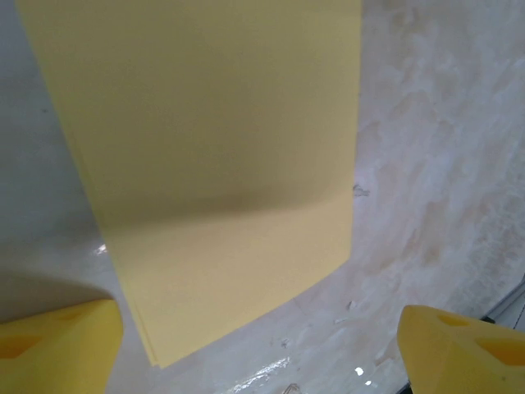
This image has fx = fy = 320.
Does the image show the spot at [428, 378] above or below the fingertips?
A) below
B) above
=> A
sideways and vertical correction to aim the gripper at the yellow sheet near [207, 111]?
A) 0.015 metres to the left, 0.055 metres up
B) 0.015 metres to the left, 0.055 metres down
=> A
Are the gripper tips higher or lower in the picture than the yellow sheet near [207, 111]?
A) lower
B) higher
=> A
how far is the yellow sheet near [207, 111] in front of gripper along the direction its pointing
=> 0.020 metres
